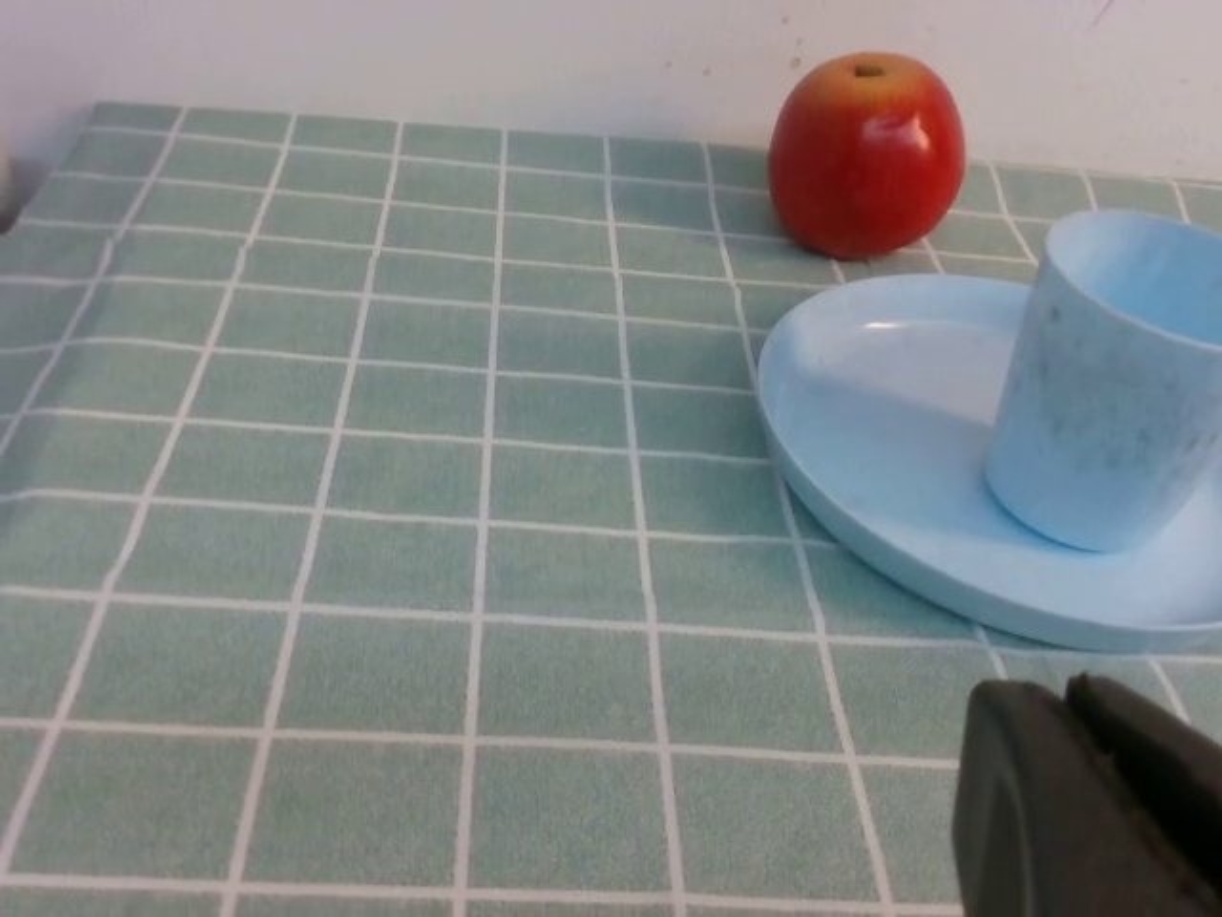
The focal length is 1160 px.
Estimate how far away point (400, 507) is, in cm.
35.3
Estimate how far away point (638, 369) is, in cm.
42.5
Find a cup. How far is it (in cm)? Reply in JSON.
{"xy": [1117, 381], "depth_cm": 31.8}
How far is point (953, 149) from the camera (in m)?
0.480
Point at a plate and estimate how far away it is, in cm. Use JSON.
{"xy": [879, 413], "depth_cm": 41.4}
